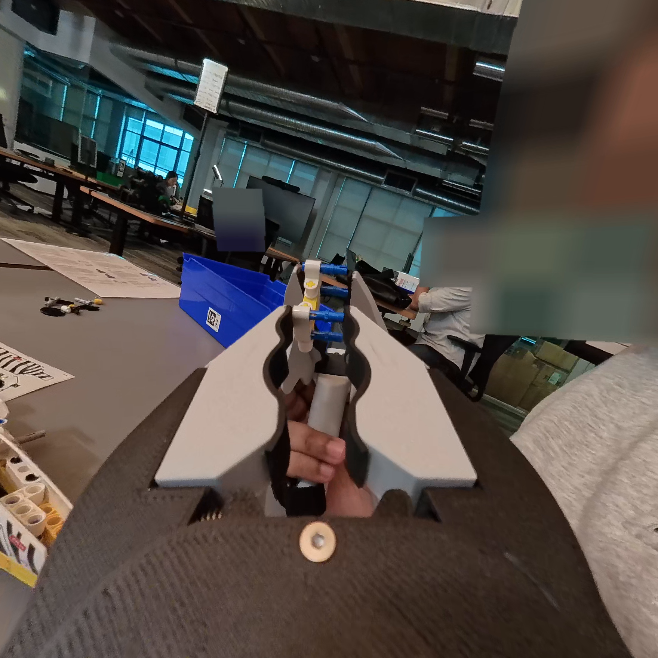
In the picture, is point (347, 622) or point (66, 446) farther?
point (66, 446)

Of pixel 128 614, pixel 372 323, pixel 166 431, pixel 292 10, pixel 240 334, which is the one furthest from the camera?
pixel 292 10

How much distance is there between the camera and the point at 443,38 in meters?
2.232

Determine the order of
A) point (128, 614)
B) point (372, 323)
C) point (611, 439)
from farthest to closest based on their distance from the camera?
point (611, 439) → point (372, 323) → point (128, 614)

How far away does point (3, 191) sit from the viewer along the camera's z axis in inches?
139.46

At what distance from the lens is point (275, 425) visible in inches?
2.93

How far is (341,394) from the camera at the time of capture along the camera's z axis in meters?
0.231

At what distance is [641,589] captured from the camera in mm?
121

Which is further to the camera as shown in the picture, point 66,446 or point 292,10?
point 292,10

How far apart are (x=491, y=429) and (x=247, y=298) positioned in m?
0.397

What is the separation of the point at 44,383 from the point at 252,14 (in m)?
5.163

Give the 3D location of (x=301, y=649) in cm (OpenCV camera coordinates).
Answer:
(-0.4, 4.2, 3.8)

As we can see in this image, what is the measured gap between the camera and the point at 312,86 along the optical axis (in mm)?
4552

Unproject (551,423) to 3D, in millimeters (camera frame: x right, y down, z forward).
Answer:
(172, 74, 235)

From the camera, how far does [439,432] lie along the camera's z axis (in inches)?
2.90

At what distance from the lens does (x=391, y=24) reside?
7.516 ft

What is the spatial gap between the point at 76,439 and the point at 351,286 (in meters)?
0.236

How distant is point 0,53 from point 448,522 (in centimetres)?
851.8

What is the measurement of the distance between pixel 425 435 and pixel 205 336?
1.583 feet

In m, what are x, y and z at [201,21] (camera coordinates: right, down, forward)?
(-1.737, -4.171, 4.190)

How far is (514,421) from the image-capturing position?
133.48 inches

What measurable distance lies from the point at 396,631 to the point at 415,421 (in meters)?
0.042
